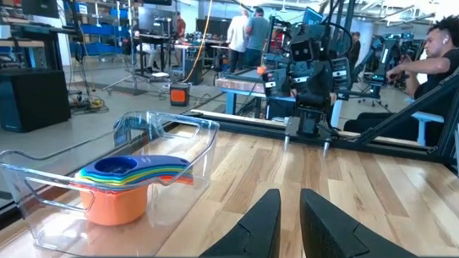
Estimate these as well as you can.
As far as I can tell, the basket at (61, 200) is 397 millimetres from the camera.
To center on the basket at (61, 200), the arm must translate left.
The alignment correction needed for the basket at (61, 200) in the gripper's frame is 313 millimetres left and 142 millimetres down.
